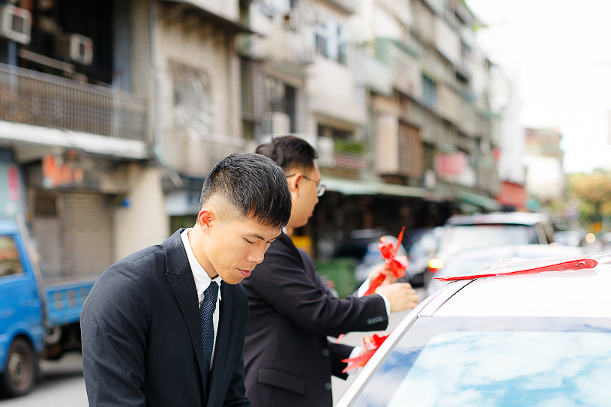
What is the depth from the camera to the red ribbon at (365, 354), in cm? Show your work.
Edge pixels: (380, 333), (343, 372)
Real size across the view ~ 19.8 cm
Size in the image = sqrt((380 - 343)**2 + (372 - 333)**2) = 54 px
Focal length ~ 780 px
Depth = focal length * real size / size in the image = 780 * 19.8 / 54 = 286.0 cm
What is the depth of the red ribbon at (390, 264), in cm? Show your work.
Edge pixels: (404, 226), (365, 294)
Real size across the view ~ 32.0 cm
Size in the image = sqrt((404 - 365)**2 + (294 - 226)**2) = 78 px
Depth = focal length * real size / size in the image = 780 * 32.0 / 78 = 320.0 cm
